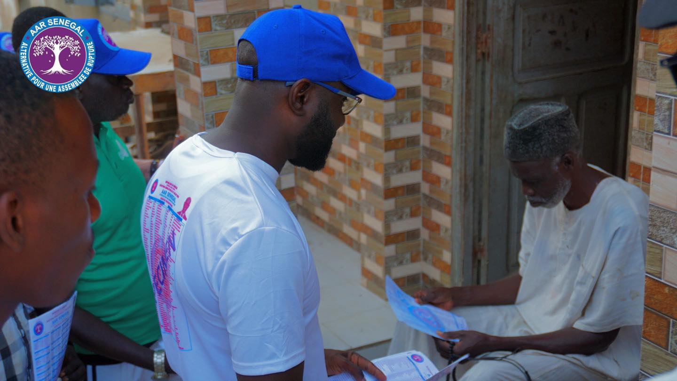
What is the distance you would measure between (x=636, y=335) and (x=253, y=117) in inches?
75.9

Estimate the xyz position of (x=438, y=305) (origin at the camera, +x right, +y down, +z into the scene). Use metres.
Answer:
(0.46, 0.53, 3.33)

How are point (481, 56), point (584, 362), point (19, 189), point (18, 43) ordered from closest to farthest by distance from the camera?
point (19, 189), point (18, 43), point (584, 362), point (481, 56)

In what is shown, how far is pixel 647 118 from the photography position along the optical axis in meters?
3.34

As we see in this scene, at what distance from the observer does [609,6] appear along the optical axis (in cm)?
423

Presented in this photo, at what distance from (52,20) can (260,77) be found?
696 millimetres

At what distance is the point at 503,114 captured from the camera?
4.10m

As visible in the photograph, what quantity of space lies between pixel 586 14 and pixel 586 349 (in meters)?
2.13

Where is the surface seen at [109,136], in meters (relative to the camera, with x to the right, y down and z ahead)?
(-0.88, -0.21, 2.81)

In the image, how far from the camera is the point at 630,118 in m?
4.00

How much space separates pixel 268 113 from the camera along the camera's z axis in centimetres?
182

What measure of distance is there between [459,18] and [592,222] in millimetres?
1495

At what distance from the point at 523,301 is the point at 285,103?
76.5 inches

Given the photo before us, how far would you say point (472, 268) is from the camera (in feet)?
14.1

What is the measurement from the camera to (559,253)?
3121mm

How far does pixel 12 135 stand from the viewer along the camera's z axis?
3.36ft

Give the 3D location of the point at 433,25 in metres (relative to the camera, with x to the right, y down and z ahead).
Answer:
(0.54, -0.94, 4.16)

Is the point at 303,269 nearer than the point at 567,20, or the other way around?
the point at 303,269

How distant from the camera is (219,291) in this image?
161cm

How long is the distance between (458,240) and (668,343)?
7.57 feet

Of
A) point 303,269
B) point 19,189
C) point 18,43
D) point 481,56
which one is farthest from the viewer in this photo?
point 481,56

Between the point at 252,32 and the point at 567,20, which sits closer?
the point at 252,32
